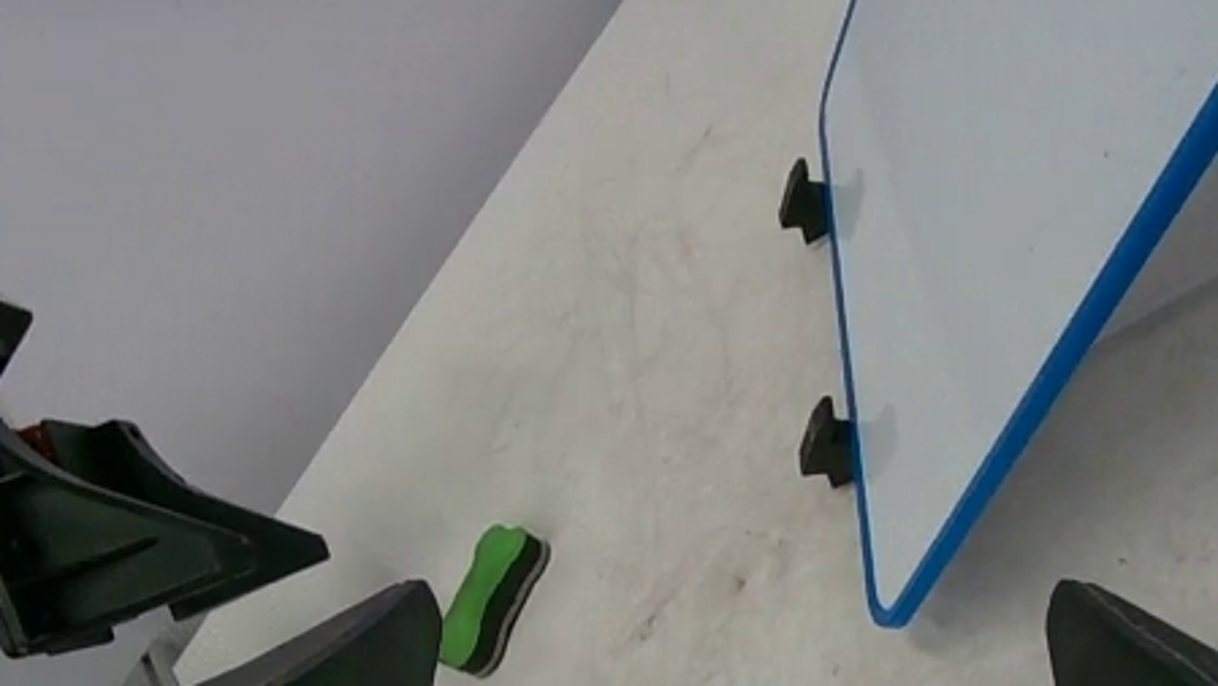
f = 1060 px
Question: How far is the green eraser from where the picture was taken?
Answer: 50.1 centimetres

Question: Jaw opening for the green eraser?
Answer: 3.2 centimetres

Question: the depth at the whiteboard?
Answer: 25.3 centimetres

